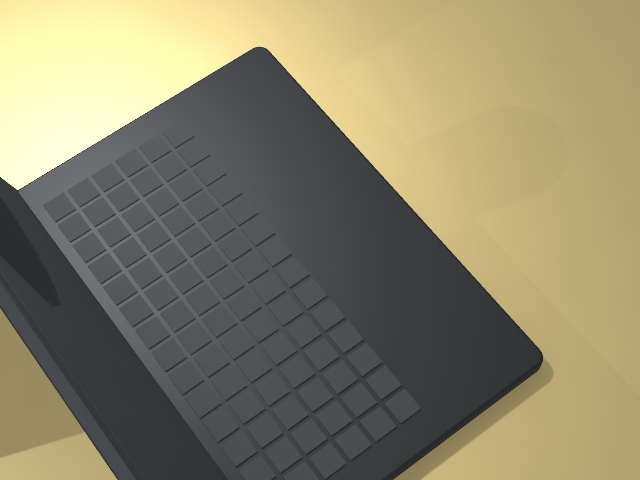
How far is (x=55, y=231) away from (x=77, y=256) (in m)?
0.025

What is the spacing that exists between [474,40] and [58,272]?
352 millimetres

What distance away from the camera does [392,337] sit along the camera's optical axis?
29.31 inches

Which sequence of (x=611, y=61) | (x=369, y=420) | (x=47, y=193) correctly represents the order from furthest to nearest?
(x=611, y=61), (x=47, y=193), (x=369, y=420)

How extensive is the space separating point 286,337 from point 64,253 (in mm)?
158

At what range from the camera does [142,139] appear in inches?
32.15

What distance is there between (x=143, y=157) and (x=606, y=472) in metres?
0.365

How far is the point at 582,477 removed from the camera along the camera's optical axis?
0.713 m

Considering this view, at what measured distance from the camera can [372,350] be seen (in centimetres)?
74.0

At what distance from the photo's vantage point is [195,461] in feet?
2.148

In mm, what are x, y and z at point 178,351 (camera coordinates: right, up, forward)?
(-88, -70, 741)

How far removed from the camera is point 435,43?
866 millimetres

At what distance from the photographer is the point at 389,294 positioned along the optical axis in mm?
758

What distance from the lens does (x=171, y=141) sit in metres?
0.814

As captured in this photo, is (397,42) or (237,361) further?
(397,42)

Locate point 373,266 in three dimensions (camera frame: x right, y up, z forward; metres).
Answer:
(0.035, -0.017, 0.768)

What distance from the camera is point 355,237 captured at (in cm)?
77.8

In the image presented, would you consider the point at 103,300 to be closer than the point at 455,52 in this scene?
Yes

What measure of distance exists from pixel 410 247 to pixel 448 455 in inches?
5.43

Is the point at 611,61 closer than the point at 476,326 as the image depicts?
No

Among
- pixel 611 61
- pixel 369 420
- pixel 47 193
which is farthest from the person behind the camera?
pixel 611 61

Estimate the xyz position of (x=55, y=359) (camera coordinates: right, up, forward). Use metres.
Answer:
(-0.122, -0.055, 0.547)

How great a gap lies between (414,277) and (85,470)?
238 millimetres
